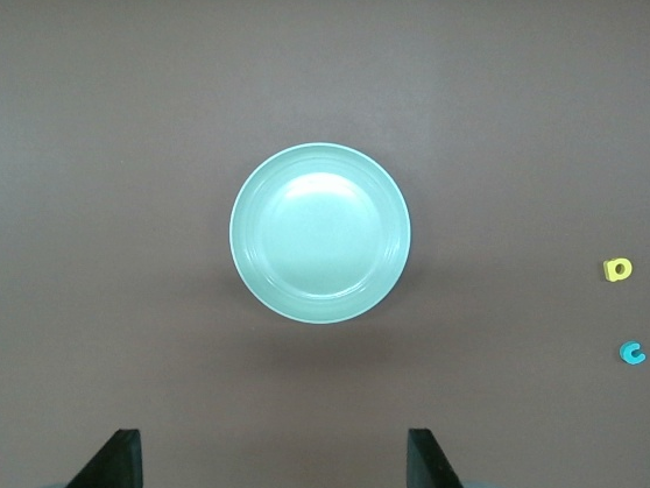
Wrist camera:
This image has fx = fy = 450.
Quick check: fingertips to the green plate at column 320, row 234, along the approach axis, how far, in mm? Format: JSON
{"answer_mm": 356}
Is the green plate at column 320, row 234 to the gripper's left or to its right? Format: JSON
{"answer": "right"}
